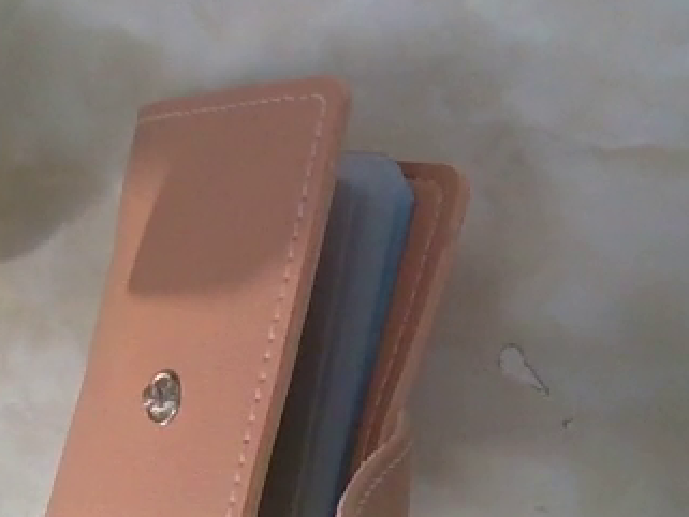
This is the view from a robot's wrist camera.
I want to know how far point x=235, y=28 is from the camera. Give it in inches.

7.4 inches or so.

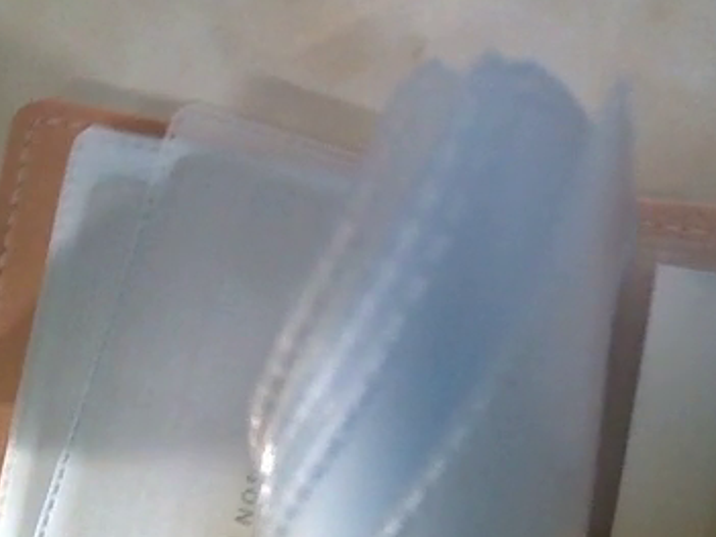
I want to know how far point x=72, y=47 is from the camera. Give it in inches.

4.9 inches or so.

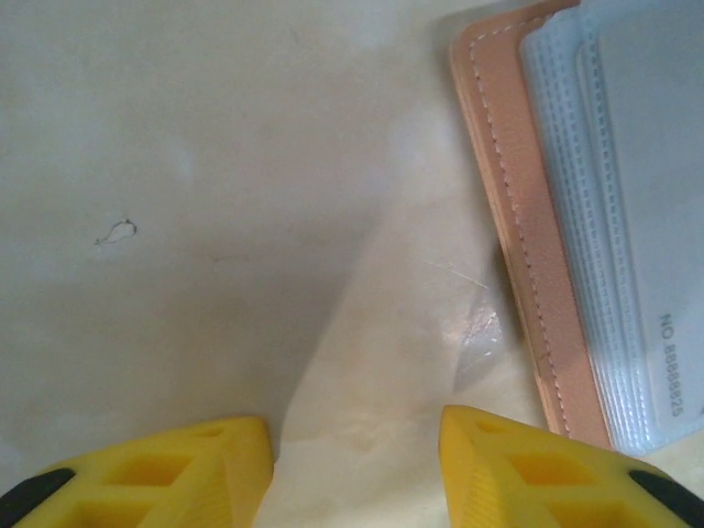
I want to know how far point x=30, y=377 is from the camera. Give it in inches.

3.0 inches or so.

